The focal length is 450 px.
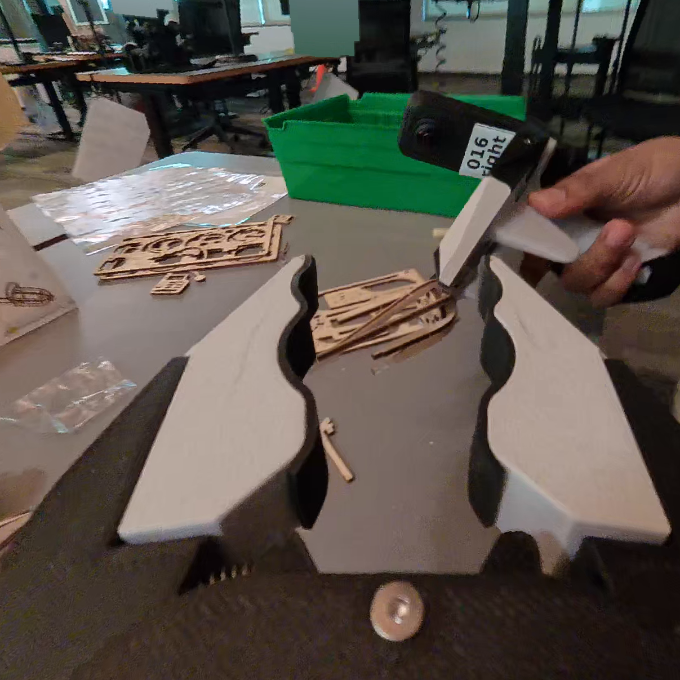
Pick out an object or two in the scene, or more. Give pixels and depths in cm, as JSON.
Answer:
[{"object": "green bin", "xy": [362, 164], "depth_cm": 52.2}, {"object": "punched wooden sheet", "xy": [198, 249], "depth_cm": 49.1}, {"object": "grey table", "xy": [391, 498], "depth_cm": 23.6}]

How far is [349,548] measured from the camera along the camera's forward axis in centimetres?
22.0

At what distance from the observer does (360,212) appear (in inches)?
21.68

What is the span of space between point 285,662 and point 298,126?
22.07 inches

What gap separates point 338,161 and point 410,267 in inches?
7.71

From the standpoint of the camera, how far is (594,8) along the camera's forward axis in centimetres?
388.7

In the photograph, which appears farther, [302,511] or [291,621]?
[302,511]

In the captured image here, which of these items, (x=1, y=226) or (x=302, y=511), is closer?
(x=302, y=511)

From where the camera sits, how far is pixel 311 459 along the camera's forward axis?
0.076m

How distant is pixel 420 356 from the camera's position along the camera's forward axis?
1.046 feet

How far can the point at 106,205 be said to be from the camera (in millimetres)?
654

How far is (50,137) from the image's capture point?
4625 millimetres

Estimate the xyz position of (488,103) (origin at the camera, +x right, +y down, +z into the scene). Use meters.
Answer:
(0.204, -0.324, 0.568)

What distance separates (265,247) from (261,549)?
1.415ft

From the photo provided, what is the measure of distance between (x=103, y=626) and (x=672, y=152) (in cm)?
32.0

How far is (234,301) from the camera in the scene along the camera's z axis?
413mm

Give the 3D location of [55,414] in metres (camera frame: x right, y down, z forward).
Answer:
(-0.171, 0.043, 0.317)
